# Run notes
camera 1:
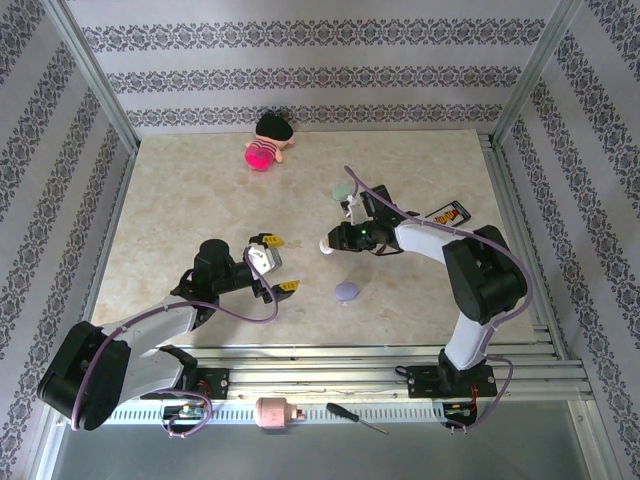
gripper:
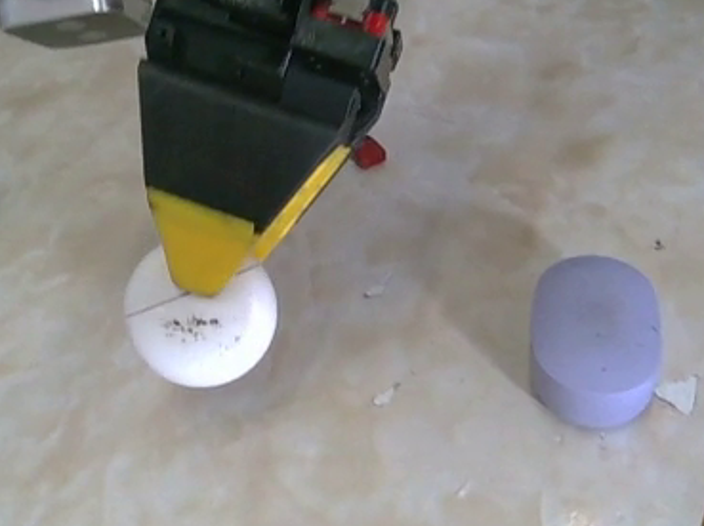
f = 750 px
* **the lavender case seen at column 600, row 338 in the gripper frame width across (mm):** 40
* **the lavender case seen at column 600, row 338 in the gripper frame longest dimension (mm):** 58
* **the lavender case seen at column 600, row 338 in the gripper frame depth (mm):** 237
